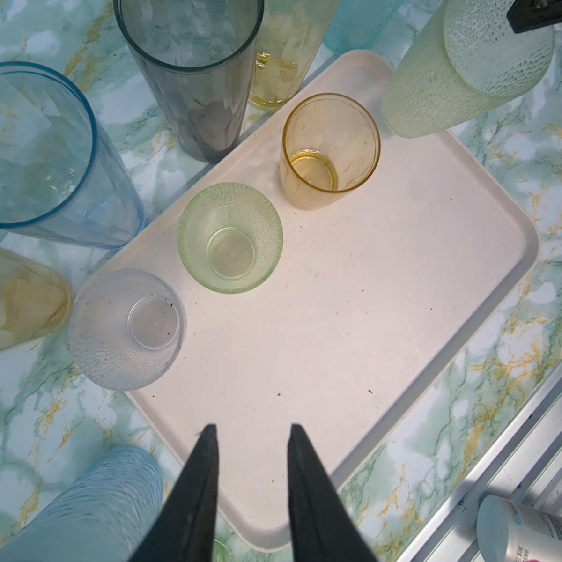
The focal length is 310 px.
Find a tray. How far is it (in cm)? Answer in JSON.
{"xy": [323, 350], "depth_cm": 29.0}
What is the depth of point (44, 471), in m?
0.265
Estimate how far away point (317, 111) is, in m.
0.254
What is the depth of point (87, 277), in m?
0.288
